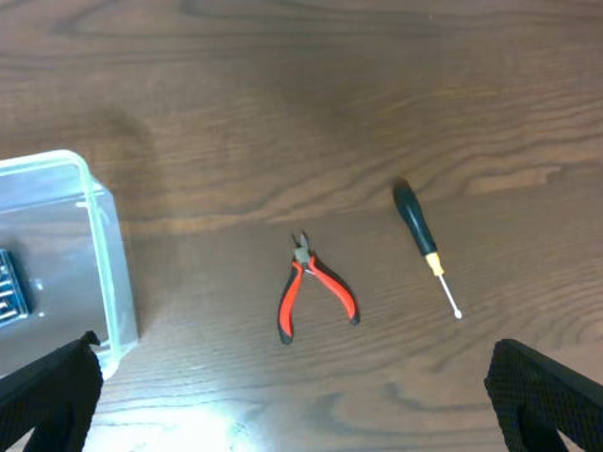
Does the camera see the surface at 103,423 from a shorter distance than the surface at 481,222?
Yes.
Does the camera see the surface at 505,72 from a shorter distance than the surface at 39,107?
No.
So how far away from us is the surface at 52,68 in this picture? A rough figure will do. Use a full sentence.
In this image, the depth of the surface at 52,68 is roughly 17 inches.
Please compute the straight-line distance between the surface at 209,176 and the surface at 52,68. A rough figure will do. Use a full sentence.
The Euclidean distance from the surface at 209,176 to the surface at 52,68 measures 8 inches.
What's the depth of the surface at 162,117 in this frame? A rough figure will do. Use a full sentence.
From where the picture was taken, the surface at 162,117 is about 17 inches away.
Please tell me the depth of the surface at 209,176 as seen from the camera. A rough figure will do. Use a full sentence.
In camera coordinates, the surface at 209,176 has a depth of 17 inches.
